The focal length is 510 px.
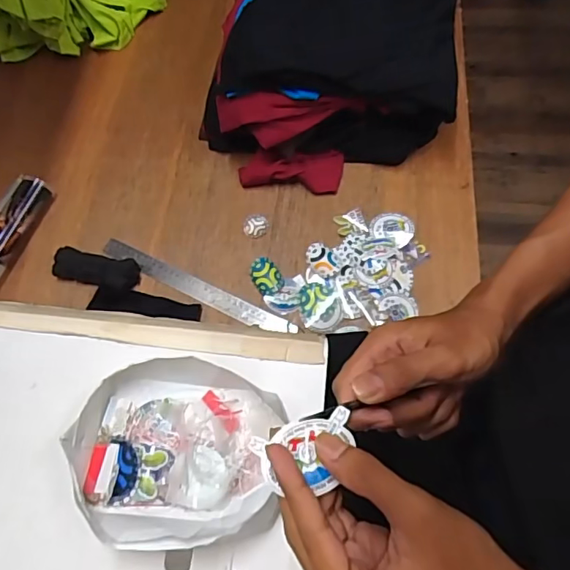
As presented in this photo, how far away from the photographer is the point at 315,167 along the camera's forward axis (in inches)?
30.22

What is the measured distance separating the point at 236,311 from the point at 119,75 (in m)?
0.51

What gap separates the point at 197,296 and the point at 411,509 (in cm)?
51.1

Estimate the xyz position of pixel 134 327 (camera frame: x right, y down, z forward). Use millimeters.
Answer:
(-166, 44, 566)

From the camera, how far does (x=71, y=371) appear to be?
0.55 meters

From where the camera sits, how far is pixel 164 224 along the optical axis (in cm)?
78.6

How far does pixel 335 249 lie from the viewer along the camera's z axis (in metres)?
0.75

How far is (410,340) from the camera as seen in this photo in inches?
13.63

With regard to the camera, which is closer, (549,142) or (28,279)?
(28,279)

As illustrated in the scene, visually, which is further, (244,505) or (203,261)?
(203,261)

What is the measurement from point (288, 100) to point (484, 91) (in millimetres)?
1280

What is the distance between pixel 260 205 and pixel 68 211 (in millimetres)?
313

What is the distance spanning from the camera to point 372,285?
0.73 m

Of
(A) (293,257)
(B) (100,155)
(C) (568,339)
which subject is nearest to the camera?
(C) (568,339)

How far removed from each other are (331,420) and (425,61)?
1.961ft

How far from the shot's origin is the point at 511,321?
0.37m

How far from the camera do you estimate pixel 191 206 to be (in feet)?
2.60

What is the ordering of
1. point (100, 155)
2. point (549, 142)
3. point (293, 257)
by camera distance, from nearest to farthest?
point (293, 257) < point (100, 155) < point (549, 142)

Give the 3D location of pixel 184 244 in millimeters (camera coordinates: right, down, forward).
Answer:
(-155, -65, 775)

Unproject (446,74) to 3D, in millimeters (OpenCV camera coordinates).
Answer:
(229, -299, 686)

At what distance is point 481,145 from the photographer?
1.65 metres

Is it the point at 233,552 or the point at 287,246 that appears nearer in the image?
the point at 233,552

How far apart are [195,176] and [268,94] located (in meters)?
0.19
